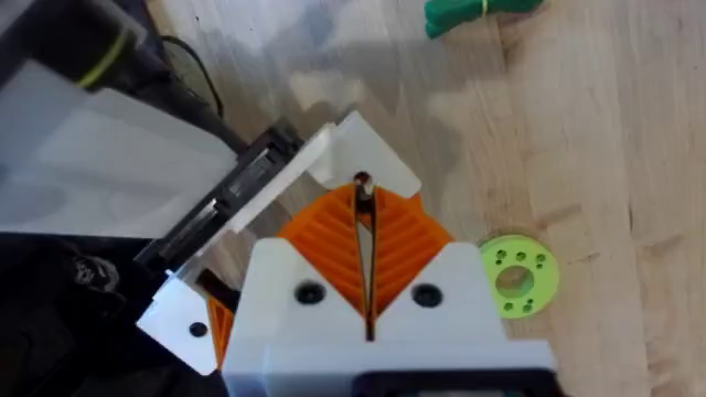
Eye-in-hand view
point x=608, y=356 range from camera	45.5 centimeters
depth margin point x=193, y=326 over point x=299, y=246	10.2 centimeters
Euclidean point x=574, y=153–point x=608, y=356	24.5 centimeters
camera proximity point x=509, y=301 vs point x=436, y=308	point x=436, y=308
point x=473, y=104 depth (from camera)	37.7 centimeters
